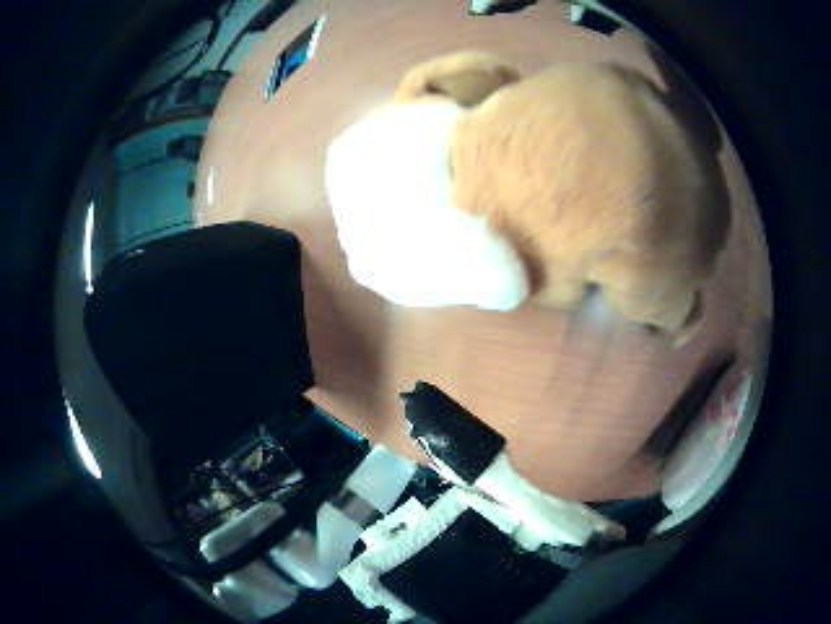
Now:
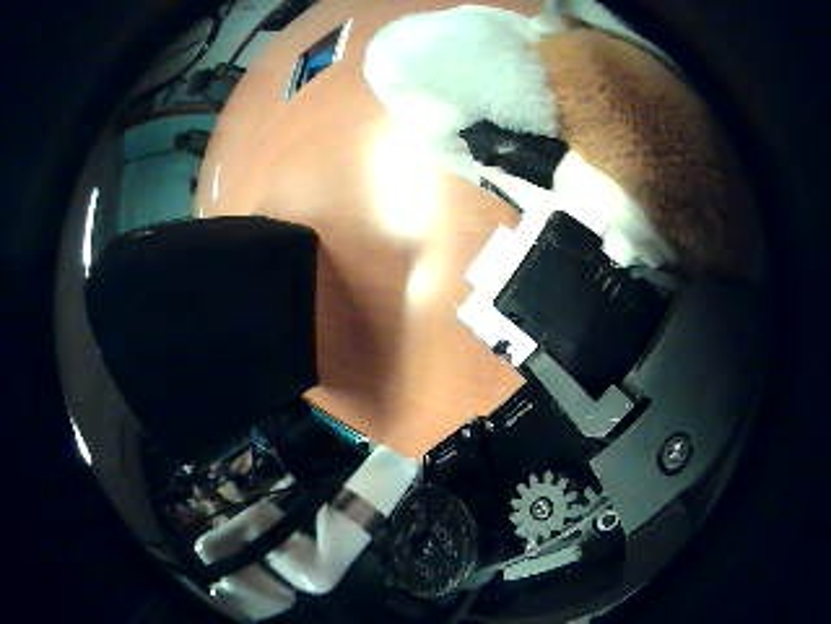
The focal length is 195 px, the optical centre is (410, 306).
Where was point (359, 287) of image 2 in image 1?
[342, 289]
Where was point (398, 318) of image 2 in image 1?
[381, 320]
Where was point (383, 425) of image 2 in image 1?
[378, 425]
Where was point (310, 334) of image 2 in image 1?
[301, 336]
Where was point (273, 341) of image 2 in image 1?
[264, 346]
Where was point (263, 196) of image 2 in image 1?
[252, 197]
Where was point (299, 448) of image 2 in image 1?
[305, 446]
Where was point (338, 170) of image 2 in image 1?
[315, 171]
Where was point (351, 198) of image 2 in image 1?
[328, 199]
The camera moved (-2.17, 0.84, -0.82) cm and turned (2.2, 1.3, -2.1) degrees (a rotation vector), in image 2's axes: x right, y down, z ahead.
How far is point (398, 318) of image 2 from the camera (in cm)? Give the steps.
In image 1: (381, 320)
Lens distortion: small
Without the rotation = (381, 320) rotated by (-2.2, -1.3, 2.1) degrees = (376, 326)
Shift in x = 376 − 398 = -22 px
Pixels from centre = 376 − 410 = -34 px
Depth = (focal length × move right − pixels from centre × move ahead) / shift = (195 × (-2.17) − (-34) × (-0.82)) / (-22) = (-423.15 − 27.88) / (-22) = -451.03 / (-22) = 20.5 cm
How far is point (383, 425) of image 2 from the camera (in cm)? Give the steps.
In image 1: (378, 425)
Lens distortion: too large to triangulate
Depth ≈ 26.9 cm
